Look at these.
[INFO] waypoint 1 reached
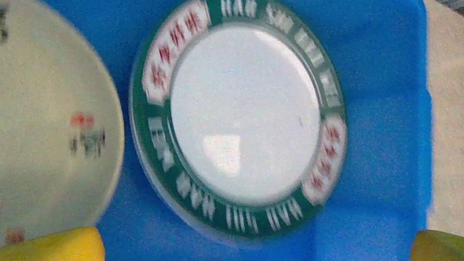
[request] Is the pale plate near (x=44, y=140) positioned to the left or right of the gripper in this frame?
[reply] Going by the photo, left.
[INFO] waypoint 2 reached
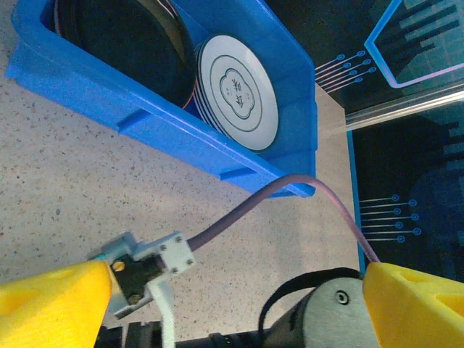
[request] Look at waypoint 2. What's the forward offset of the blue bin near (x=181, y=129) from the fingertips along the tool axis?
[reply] It's 18.4 centimetres.
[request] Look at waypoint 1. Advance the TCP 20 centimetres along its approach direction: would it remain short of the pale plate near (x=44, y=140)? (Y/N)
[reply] N
